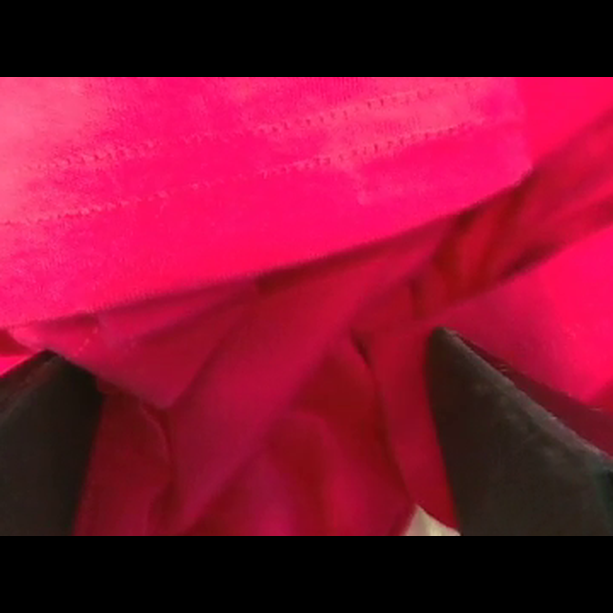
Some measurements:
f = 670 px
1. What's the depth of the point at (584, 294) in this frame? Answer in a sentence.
The point at (584, 294) has a depth from the camera of 140 mm.
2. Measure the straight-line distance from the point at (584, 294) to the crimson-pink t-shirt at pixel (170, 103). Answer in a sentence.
The estimated distance from the crimson-pink t-shirt at pixel (170, 103) to the point at (584, 294) is 91 mm.
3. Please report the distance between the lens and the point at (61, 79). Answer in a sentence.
Seen from the camera, the point at (61, 79) lies at a depth of 97 mm.
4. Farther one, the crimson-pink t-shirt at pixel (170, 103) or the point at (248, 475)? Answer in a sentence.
Given the crimson-pink t-shirt at pixel (170, 103) and the point at (248, 475), the farther one from the lens is the point at (248, 475).
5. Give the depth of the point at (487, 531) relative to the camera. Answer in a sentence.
The range from the camera to the point at (487, 531) is 113 mm.
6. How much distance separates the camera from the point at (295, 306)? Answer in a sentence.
In this image, the depth of the point at (295, 306) is roughly 131 mm.
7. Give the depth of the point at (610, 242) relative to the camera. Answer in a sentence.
Measured from the camera, the point at (610, 242) is 142 mm away.
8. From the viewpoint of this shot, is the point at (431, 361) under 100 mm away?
Nope.
